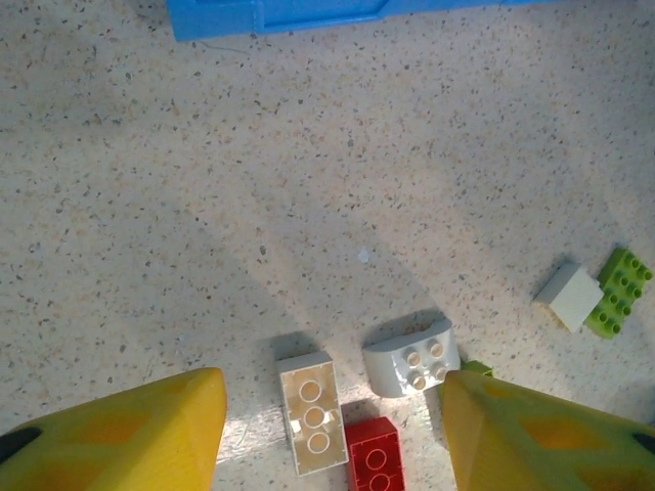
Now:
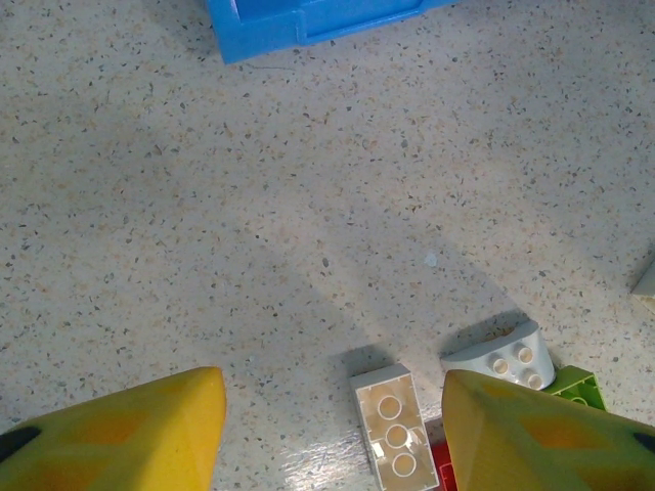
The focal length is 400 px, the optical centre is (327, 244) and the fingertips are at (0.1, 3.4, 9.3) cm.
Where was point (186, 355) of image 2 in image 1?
[114, 331]
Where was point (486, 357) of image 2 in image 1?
[403, 350]
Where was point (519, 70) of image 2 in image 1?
[464, 85]
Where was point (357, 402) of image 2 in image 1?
[281, 384]
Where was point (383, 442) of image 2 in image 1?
[301, 422]
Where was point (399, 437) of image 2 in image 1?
[317, 418]
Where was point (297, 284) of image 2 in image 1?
[233, 269]
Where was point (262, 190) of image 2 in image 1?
[206, 173]
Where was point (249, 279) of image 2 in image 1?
[185, 260]
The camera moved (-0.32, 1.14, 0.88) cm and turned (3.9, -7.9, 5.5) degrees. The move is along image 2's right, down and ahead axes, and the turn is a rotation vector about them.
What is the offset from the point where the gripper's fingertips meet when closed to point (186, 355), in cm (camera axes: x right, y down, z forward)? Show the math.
In image 1: (114, 331)
Lens distortion: small
With the camera's turn undone = (114, 331) rotated by (-3.9, 7.9, -5.5) degrees = (187, 371)
Disparity in y = 371 - 355 = 16 px
Pixels from centre = 371 - 244 = 127 px
Depth = (focal length * move down - pixels from centre * move ahead) / disparity = (400 * 1.14 - 127 * 0.88) / 16 = (456 - 111.76) / 16 = 344.24 / 16 = 21.5 cm
Right of the camera = (x - centre x) * depth / focal length = (186 - 327) * 21.5 / 400 = -7.6 cm
Down from the camera = (y - centre y) * depth / focal length = (355 - 244) * 21.5 / 400 = 6.0 cm
Offset = (right, down, depth) - fingertips = (-7.6, 6.0, 21.5) - (0.1, 3.4, 9.3) = (-7.7, 2.6, 12.2) cm
Is that point where the fingertips would close? no
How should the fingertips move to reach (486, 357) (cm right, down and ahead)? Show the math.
In image 1: (403, 350)
Lens distortion: small
With the camera's turn undone = (403, 350) rotated by (-3.9, 7.9, -5.5) degrees = (476, 373)
Disparity in y = 373 - 357 = 16 px
Pixels from centre = 373 - 244 = 129 px
Depth = (focal length * move down - pixels from centre * move ahead) / disparity = (400 * 1.14 - 129 * 0.88) / 16 = (456 - 113.52) / 16 = 342.48 / 16 = 21.4 cm
Right of the camera = (x - centre x) * depth / focal length = (486 - 327) * 21.4 / 400 = 8.5 cm
Down from the camera = (y - centre y) * depth / focal length = (357 - 244) * 21.4 / 400 = 6.0 cm
Offset = (right, down, depth) - fingertips = (8.5, 6.0, 21.4) - (0.1, 3.4, 9.3) = (8.4, 2.6, 12.1) cm
Is that point where the fingertips would close? no
